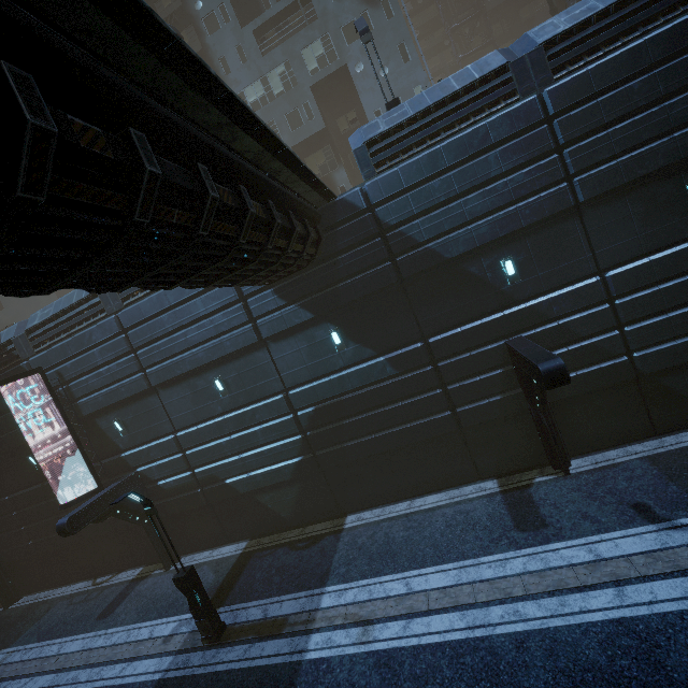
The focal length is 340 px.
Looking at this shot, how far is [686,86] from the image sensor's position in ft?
32.2

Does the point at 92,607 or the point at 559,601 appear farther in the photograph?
the point at 92,607

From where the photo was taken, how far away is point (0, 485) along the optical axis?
1914 cm

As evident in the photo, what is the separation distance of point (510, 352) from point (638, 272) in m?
4.46

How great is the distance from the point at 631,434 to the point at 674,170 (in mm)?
8525

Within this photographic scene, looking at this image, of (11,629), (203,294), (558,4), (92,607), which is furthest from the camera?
(558,4)

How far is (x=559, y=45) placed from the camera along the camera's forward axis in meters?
10.6

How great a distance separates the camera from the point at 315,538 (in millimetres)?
14164

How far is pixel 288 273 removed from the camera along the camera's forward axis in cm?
1248

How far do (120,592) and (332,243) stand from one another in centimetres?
1884

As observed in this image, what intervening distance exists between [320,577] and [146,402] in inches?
424

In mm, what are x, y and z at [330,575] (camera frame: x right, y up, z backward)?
(-460, -7923, -11766)

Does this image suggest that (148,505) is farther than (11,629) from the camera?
No

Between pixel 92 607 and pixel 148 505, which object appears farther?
pixel 92 607

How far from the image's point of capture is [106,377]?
52.4ft

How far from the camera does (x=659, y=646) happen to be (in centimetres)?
650

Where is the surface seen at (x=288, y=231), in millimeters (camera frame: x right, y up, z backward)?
(-1510, 3064, -9383)

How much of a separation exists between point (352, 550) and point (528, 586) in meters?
6.01

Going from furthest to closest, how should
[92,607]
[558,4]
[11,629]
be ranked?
[558,4] > [11,629] > [92,607]

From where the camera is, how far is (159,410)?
15.9 metres

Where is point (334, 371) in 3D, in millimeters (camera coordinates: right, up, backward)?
(-372, -1117, -14016)

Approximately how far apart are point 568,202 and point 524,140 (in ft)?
7.90

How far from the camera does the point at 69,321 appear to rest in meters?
16.2
